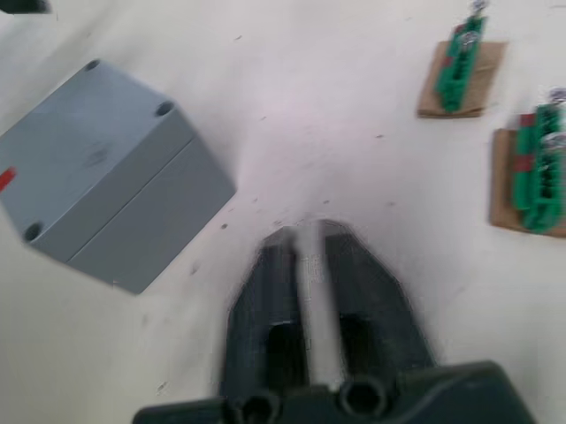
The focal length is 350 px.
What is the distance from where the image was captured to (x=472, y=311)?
0.11 meters

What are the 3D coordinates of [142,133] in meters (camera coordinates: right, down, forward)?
(-0.049, -0.026, 0.119)

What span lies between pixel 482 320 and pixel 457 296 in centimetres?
1.0

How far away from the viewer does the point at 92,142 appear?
124 millimetres

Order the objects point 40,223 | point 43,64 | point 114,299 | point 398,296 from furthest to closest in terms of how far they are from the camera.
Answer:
point 43,64 > point 114,299 > point 40,223 > point 398,296

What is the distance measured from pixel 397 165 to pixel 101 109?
123mm

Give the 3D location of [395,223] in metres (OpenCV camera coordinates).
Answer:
(0.044, 0.006, 0.136)

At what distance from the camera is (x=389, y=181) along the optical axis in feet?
0.48

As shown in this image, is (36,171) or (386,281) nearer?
(386,281)

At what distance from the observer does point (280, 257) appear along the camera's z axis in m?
0.08

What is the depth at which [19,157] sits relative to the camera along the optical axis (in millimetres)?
129

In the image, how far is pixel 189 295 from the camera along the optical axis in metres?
0.14

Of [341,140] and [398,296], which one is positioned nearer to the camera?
[398,296]

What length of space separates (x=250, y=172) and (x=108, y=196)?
6.8cm

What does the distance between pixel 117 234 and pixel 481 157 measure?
0.15 metres

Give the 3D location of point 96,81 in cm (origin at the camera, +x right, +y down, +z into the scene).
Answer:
(-7.9, -5.4, 14.5)

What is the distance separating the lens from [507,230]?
12.6 cm

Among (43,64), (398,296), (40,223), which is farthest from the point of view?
(43,64)

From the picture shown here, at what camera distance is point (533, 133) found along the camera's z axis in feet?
0.43

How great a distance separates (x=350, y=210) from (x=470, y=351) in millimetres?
65

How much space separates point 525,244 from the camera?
0.402ft

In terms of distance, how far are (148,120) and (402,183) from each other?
0.337 feet

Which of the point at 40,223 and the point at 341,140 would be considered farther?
the point at 341,140
